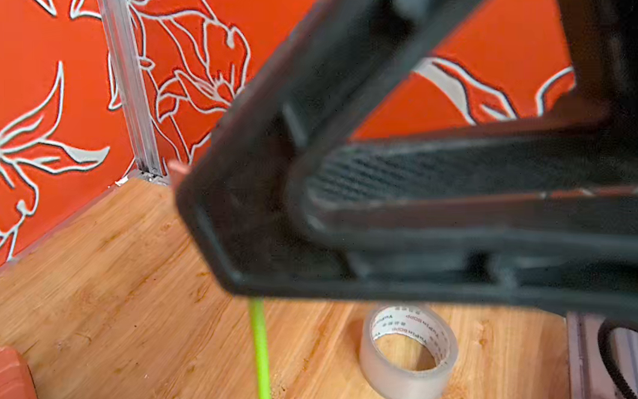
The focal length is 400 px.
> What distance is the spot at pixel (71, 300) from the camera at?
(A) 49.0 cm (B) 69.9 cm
A
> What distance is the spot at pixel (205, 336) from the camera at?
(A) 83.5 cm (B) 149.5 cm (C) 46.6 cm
C
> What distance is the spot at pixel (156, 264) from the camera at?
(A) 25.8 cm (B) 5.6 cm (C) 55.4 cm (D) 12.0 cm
C
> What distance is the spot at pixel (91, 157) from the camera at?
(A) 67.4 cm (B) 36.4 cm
A
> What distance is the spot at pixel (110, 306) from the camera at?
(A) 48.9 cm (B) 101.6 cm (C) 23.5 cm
A
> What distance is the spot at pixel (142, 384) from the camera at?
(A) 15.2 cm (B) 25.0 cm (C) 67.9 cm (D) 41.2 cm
D
